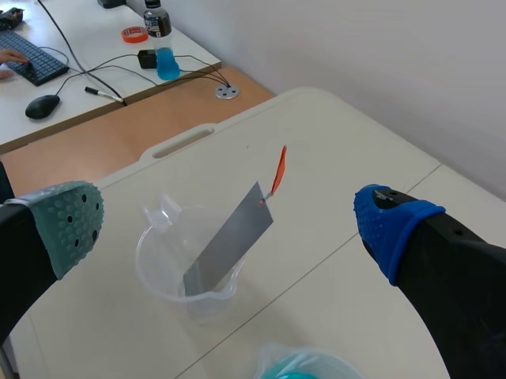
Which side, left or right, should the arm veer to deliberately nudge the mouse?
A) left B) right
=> A
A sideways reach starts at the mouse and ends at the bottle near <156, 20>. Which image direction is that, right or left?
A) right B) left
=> A
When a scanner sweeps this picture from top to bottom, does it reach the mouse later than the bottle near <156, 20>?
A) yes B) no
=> A
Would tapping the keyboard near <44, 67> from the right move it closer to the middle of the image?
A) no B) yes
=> A
